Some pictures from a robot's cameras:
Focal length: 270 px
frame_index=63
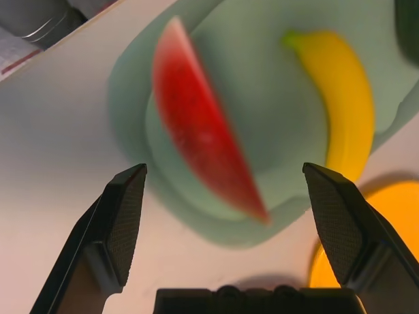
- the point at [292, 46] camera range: 20.8 cm.
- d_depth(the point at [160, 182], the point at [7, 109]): 4.3 cm.
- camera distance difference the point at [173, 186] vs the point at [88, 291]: 13.4 cm.
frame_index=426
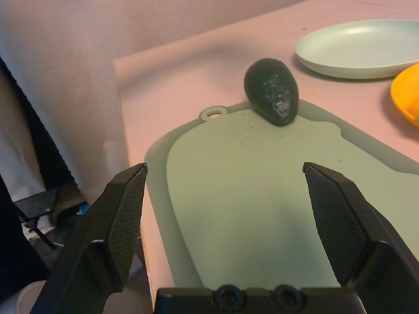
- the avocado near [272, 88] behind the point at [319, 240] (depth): 11.4 cm.
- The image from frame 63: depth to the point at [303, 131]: 23.2 cm.
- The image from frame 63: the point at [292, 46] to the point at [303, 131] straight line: 7.0 cm.
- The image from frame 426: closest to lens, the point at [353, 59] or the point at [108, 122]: The point at [353, 59].
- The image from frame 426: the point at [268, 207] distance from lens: 22.6 cm.
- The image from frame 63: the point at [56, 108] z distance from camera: 17.1 cm.
